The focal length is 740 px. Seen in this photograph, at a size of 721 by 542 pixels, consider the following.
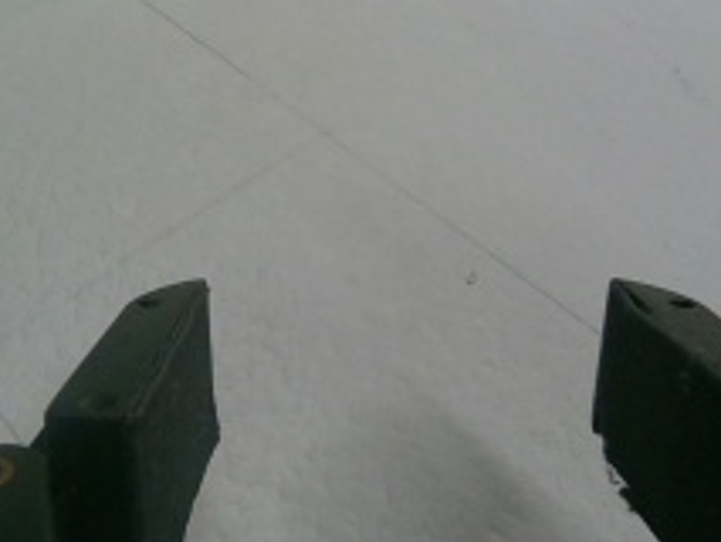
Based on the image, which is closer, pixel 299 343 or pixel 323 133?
pixel 299 343

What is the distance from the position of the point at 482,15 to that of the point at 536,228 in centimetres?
7.9

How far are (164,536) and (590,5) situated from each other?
0.20 meters

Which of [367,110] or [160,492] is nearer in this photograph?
[160,492]

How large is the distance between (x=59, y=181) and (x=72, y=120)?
0.02 metres

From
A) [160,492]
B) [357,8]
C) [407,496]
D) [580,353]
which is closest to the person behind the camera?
[160,492]

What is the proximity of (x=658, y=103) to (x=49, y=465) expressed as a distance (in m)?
0.17

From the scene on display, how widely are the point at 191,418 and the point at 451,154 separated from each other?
0.352ft

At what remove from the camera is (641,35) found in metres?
0.21

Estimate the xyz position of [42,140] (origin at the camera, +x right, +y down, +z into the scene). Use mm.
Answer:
(-73, -30, 168)

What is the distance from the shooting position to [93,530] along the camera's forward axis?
0.07 m

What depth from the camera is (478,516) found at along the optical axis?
122 mm

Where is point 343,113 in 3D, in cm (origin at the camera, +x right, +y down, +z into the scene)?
(-0.4, -3.8, 18.1)

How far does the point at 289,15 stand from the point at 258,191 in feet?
0.22

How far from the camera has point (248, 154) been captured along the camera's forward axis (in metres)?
0.17

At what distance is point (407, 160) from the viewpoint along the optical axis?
173 mm

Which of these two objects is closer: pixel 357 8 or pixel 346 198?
pixel 346 198

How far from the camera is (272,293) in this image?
0.15 m

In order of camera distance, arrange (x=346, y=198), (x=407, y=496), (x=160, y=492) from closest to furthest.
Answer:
(x=160, y=492) < (x=407, y=496) < (x=346, y=198)

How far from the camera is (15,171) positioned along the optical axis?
6.37 inches

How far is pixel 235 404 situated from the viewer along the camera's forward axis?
0.13 metres

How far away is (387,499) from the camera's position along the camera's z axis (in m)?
0.12

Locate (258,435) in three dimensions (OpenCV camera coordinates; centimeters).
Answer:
(-1.8, 2.9, 12.8)
